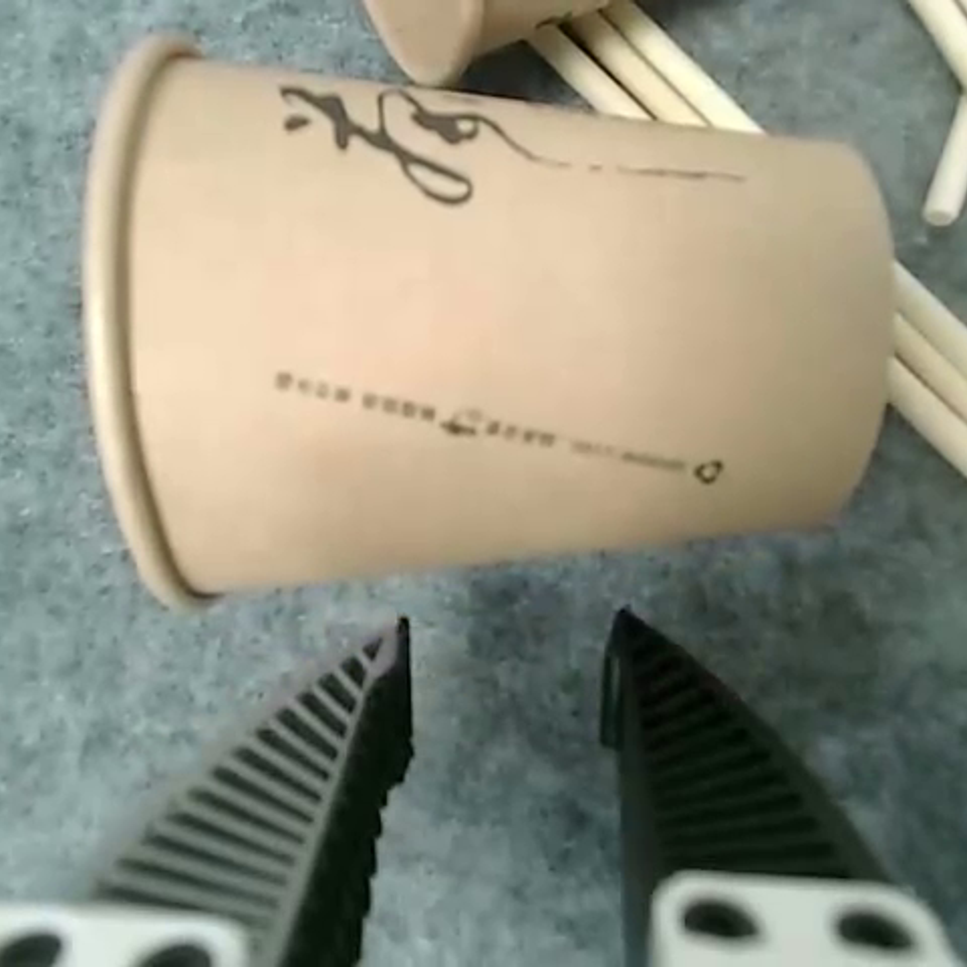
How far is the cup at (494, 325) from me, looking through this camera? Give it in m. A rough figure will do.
approx. 0.09 m
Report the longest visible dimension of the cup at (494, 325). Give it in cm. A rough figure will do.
approx. 8 cm
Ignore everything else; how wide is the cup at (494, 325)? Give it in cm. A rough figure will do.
approx. 5 cm
